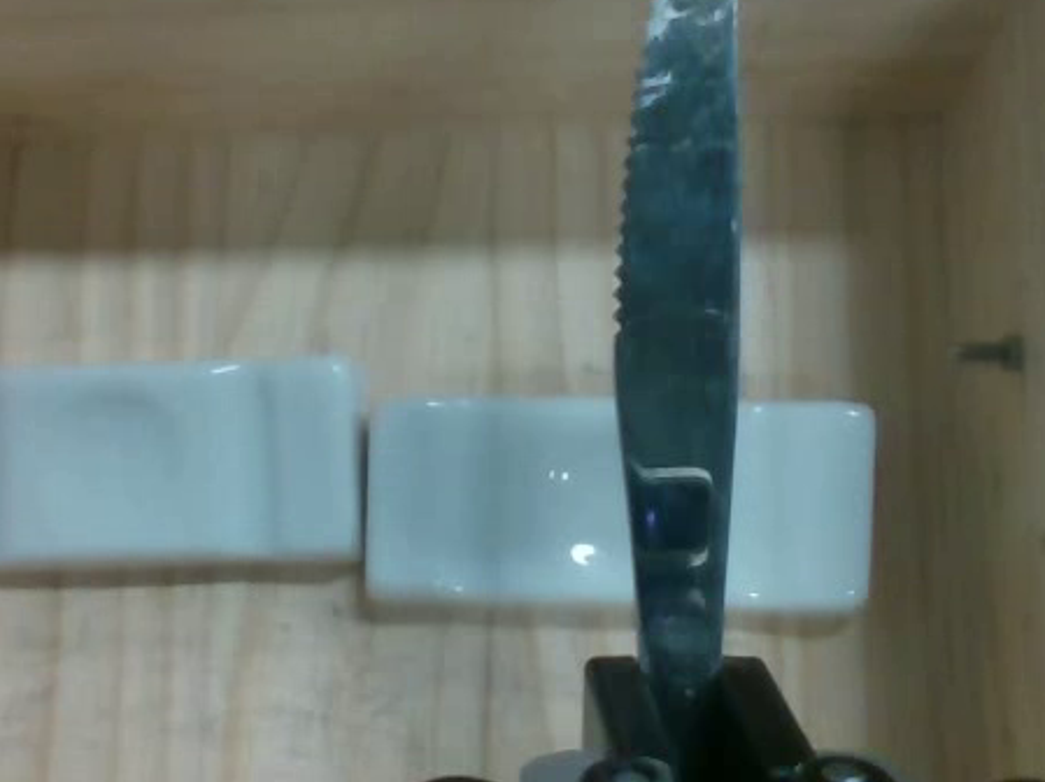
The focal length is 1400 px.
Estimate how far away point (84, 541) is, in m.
0.31
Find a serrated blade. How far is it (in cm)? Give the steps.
Pixel: (683, 326)
Edges: (615, 353), (738, 355)
Span in pixels = √((738 − 615)² + (355 − 353)²) = 123 px
True span ≈ 1.5 cm
Distance = focal length × true span ÷ span in pixels = 1400 × 1.5 ÷ 123 = 17.1 cm
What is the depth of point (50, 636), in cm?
32.4
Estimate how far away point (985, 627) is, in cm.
29.6
